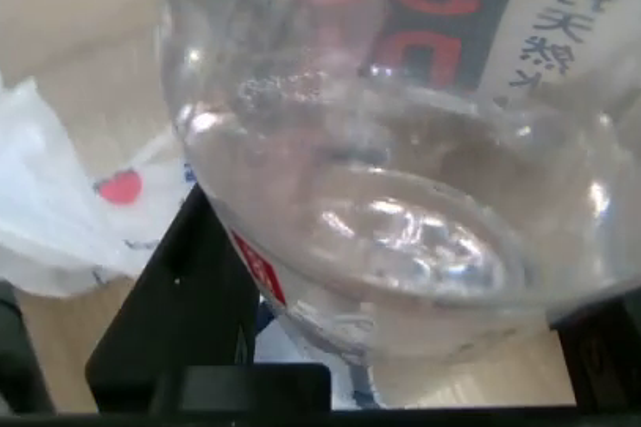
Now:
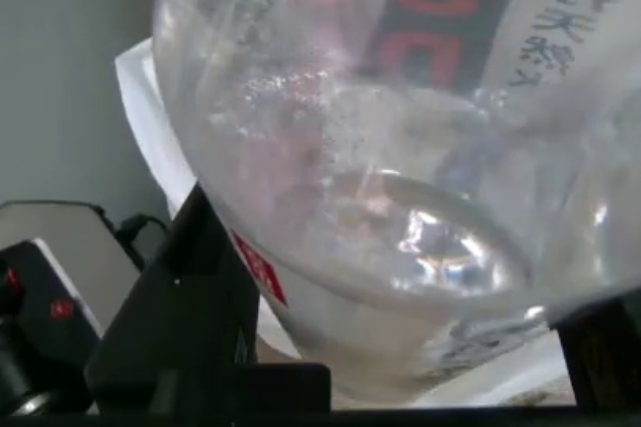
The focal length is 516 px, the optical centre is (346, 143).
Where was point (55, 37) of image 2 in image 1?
out of view
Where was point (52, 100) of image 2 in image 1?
out of view
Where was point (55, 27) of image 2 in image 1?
out of view
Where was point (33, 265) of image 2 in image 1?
out of view
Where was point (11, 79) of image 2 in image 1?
out of view
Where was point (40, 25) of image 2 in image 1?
out of view
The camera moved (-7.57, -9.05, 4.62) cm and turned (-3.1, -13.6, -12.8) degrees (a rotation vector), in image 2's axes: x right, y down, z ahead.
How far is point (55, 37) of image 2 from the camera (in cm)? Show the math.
Match in image 1: out of view, so can't triangulate
Estimated depth ≈ 109.1 cm
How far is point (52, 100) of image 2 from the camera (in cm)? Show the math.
Match in image 1: out of view, so can't triangulate
Estimated depth ≈ 103.5 cm
